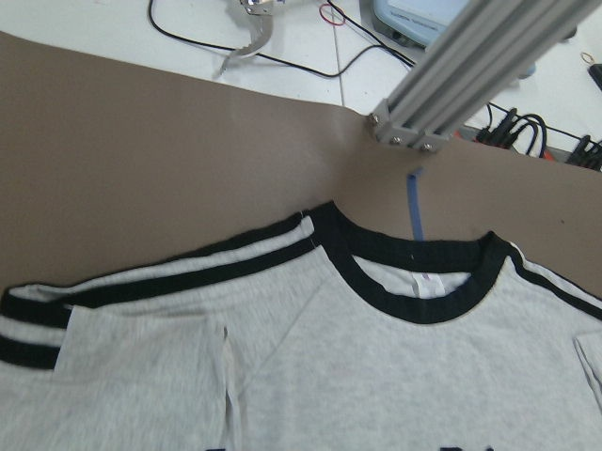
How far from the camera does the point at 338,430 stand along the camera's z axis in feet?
0.87

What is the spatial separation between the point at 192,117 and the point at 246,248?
4.30 inches

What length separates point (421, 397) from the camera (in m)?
0.30

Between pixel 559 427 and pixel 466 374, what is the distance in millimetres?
89

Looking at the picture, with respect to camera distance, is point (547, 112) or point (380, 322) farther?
point (547, 112)

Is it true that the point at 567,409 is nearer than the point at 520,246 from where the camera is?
Yes

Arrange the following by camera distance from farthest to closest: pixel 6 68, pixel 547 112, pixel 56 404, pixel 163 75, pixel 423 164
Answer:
pixel 547 112 > pixel 423 164 > pixel 163 75 > pixel 6 68 > pixel 56 404

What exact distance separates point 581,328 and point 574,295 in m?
0.03

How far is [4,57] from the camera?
0.942 ft

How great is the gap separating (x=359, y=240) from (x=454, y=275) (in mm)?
88

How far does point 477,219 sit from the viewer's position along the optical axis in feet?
1.30

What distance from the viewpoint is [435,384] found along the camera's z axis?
30.4cm

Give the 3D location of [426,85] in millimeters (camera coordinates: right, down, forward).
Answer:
(94, -107, 328)

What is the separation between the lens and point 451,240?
0.37 m

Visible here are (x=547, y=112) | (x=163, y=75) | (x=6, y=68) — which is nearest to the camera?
(x=6, y=68)

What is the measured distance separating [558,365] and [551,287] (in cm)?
6.9

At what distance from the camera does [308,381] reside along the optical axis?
0.27m

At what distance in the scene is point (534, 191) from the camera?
1.475 feet

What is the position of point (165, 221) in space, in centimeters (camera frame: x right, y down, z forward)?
(-8.8, -0.4, 28.2)

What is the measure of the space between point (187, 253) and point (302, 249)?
0.08 m

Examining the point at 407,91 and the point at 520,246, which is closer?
the point at 407,91

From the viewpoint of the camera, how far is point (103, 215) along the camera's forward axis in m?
0.27

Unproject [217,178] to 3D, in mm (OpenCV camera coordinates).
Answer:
(-59, -35, 310)
